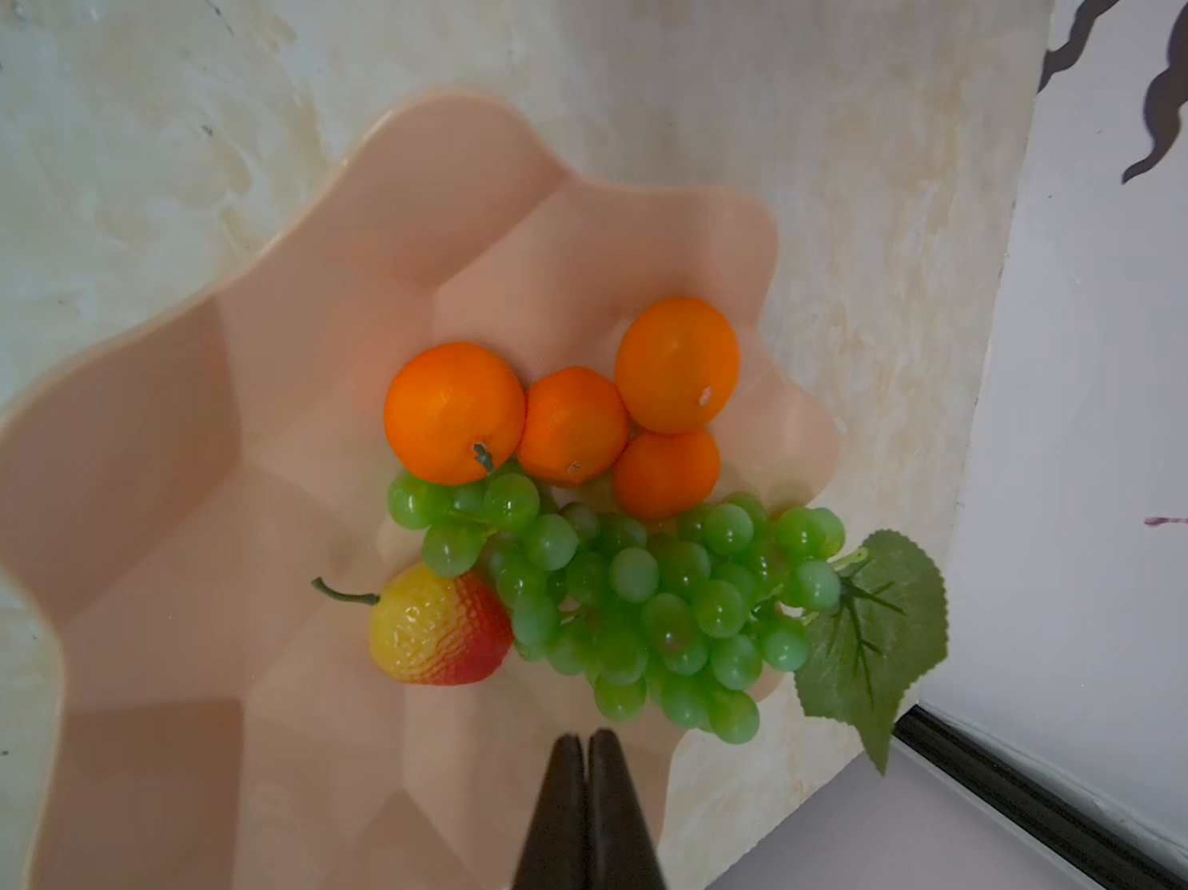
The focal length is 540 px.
Operator: How much is the width of the small orange fruit @ (679, 351)?
Robot: 4.3 cm
Operator: What distance is the small orange fruit @ (679, 351) from the camera at?
Robot: 17.3 cm
